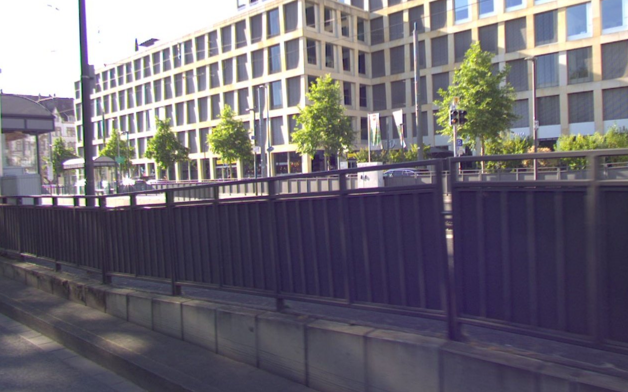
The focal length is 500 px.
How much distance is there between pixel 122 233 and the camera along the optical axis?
5.34m

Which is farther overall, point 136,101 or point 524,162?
point 136,101

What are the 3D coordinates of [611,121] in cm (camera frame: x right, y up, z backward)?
(2484, 603, -4012)

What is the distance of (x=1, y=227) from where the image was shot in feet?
26.9

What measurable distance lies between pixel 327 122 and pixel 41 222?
3236 cm

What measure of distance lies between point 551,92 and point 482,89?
1823 cm

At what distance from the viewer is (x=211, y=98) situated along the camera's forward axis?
61505 millimetres

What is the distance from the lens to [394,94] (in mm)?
55389

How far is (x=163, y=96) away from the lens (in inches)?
2717

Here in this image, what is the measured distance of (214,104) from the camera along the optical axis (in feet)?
200

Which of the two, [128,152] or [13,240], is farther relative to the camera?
[128,152]

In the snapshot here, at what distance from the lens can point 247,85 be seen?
183 ft

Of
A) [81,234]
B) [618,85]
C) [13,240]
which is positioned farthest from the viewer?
[618,85]

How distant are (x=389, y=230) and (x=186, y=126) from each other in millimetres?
56410

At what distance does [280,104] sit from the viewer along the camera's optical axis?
52.7 meters

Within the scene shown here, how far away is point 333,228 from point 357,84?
4420 cm

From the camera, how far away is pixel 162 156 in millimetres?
57351

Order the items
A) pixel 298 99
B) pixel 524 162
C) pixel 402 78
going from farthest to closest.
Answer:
1. pixel 402 78
2. pixel 298 99
3. pixel 524 162

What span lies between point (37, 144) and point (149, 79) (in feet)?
208

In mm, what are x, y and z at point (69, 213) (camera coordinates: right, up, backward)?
(-2922, -201, -6184)

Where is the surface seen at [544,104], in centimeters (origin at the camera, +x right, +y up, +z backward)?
(2095, 803, -4393)

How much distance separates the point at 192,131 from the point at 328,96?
2991 cm

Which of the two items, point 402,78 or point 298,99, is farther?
point 402,78
